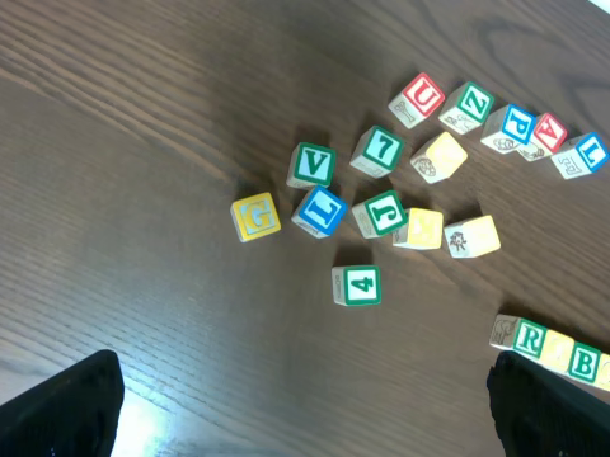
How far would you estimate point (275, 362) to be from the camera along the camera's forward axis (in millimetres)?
334

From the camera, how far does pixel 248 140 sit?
1.131ft

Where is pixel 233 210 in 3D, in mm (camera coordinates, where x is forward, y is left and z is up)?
(308, 53, 14)

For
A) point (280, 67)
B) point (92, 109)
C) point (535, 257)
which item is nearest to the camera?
point (92, 109)

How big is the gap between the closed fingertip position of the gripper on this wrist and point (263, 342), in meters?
0.247

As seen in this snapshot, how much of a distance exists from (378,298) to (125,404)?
8.16 inches

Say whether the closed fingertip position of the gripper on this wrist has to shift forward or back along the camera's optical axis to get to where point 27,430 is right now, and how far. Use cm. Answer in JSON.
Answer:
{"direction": "back", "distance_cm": 2.9}

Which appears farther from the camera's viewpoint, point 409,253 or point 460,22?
point 460,22

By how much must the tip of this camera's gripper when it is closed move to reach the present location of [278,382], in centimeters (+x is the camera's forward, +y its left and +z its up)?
(23.8, 2.0, -9.1)

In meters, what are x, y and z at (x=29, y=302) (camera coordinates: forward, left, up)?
(0.297, 0.201, -0.054)

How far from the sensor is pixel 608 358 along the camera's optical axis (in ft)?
1.215

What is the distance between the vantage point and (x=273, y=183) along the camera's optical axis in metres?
0.346

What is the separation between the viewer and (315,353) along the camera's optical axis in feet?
1.121

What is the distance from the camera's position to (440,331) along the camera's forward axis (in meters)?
0.369

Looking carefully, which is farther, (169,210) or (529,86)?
(529,86)

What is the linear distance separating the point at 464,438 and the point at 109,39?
452mm

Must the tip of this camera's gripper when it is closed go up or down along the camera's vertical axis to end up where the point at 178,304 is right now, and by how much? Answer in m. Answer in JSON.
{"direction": "down", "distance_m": 0.025}

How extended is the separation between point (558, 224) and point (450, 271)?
13.0 centimetres

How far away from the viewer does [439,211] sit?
37.8 cm

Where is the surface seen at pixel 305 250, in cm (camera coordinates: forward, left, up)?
(34.7, 0.0, -1.9)

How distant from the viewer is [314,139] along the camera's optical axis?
1.174 ft

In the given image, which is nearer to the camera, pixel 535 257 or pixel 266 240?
pixel 266 240

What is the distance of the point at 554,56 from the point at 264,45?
0.992 ft

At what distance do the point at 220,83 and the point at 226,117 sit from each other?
30 mm

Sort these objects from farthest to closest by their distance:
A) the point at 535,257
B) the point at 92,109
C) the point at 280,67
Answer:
1. the point at 535,257
2. the point at 280,67
3. the point at 92,109

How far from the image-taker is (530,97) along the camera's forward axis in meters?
0.414

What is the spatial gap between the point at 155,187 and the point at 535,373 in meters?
0.299
